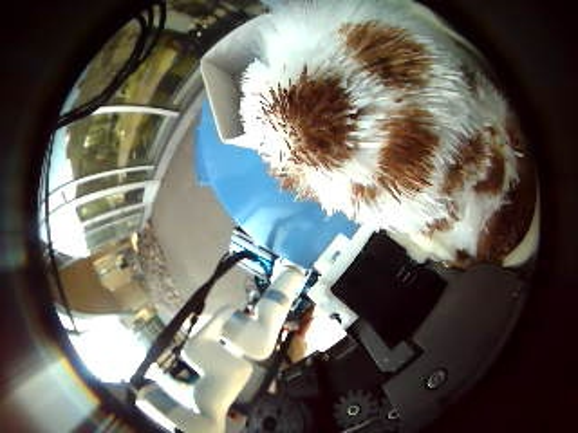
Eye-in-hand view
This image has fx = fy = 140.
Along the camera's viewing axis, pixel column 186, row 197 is 68.7 inches out.
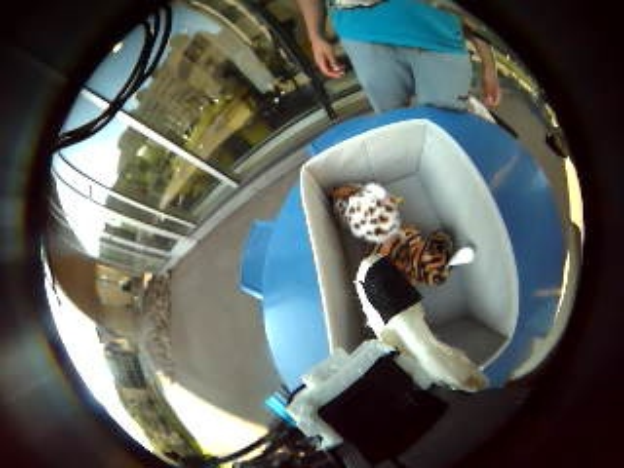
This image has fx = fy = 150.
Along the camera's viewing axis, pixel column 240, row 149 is 56.6 inches out.
